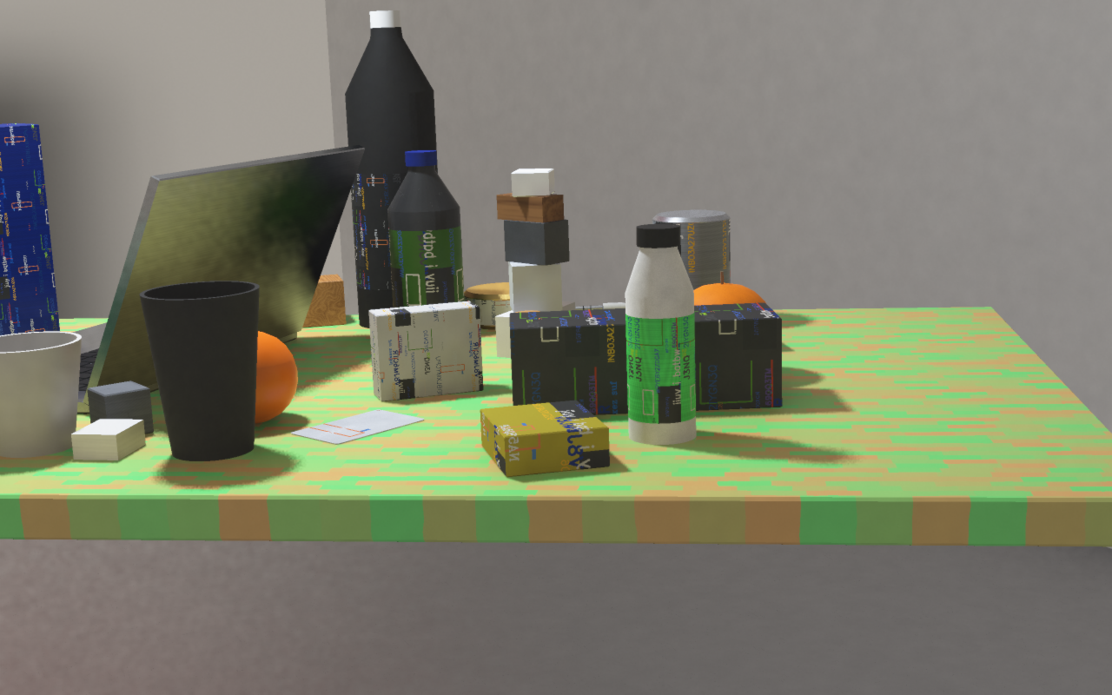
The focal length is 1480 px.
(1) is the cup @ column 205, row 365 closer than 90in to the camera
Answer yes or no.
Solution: Yes.
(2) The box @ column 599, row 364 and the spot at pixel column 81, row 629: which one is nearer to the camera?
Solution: The box @ column 599, row 364 is nearer the lens.
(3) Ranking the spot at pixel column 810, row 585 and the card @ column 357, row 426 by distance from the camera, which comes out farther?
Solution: Looks like the spot at pixel column 810, row 585.
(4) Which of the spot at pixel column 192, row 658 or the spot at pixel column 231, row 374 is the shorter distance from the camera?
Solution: The spot at pixel column 231, row 374, it seems.
